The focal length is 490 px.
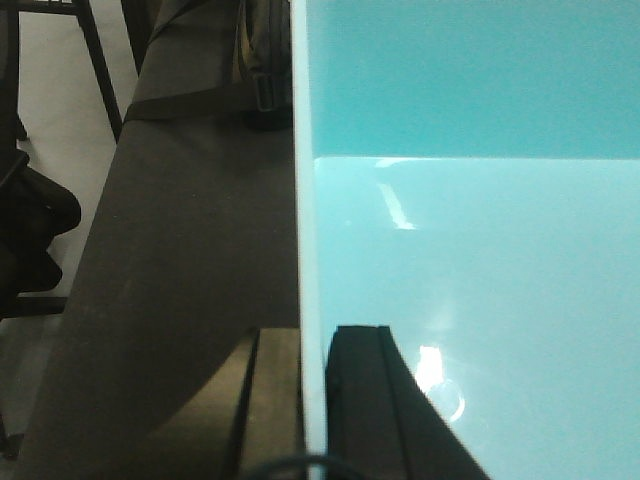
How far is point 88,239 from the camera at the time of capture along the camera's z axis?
600 millimetres

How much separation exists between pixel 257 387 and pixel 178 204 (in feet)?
1.888

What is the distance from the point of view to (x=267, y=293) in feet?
1.756

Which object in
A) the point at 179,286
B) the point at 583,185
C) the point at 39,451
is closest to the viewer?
the point at 583,185

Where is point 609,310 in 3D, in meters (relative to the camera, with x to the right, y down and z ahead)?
(0.121, 0.037, 0.198)

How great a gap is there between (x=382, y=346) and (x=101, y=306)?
507 millimetres

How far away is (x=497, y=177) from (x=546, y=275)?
0.048 meters

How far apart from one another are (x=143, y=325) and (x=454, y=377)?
40.1 cm

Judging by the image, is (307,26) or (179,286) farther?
(179,286)

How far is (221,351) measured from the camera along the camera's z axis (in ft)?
1.617

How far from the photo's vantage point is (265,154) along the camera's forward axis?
0.707m

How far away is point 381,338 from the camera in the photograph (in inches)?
3.70

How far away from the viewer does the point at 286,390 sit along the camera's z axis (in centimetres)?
8.3

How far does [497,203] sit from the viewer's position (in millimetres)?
223

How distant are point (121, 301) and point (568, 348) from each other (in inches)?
18.04

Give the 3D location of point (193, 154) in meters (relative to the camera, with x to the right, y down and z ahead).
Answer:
(-0.161, -0.091, 0.698)

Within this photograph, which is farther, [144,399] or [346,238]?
[144,399]

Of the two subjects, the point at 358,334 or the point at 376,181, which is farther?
the point at 376,181

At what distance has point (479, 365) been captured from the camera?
0.637ft

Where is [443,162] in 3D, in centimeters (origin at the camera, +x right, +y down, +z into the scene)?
(6.2, -2.6, 22.6)

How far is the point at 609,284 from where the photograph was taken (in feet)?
0.666

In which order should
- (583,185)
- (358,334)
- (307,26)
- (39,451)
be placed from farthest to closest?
1. (39,451)
2. (583,185)
3. (307,26)
4. (358,334)

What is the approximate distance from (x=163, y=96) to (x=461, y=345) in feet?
2.246
